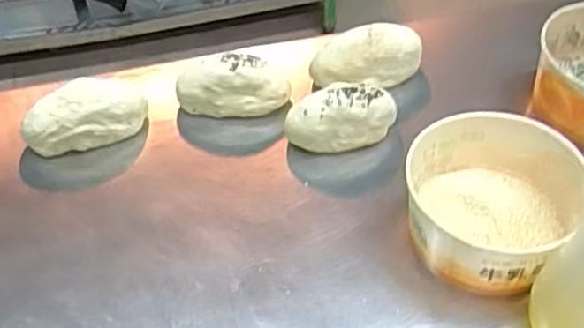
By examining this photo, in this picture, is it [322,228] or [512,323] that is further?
[322,228]

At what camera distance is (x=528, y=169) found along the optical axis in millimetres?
555

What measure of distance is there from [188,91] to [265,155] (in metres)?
0.09

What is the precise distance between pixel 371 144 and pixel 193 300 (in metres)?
0.21

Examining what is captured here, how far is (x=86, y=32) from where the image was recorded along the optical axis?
1.95m

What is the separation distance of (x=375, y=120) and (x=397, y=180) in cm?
5.7

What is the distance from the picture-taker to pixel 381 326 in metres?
0.49

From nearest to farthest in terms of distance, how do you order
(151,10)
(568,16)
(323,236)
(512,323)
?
(512,323)
(323,236)
(568,16)
(151,10)

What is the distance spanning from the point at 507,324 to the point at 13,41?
1.84 m

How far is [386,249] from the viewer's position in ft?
1.76

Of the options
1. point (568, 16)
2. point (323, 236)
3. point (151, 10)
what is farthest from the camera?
point (151, 10)

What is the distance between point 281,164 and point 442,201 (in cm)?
14.1

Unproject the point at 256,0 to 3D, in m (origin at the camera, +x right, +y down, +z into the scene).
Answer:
(-0.104, -0.485, 2.020)

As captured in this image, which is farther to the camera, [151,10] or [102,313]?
[151,10]

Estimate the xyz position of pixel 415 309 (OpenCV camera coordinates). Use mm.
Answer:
(90, 106, 497)

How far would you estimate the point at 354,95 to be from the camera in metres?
0.58

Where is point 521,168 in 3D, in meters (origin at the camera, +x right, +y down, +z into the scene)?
(0.188, 0.004, 0.556)

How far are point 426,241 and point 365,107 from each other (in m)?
0.14

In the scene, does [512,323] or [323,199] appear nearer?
[512,323]

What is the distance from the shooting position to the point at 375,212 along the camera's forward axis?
1.823ft

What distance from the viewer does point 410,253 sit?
52.8 centimetres

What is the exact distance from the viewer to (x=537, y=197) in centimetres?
54.2

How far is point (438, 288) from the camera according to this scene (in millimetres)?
510
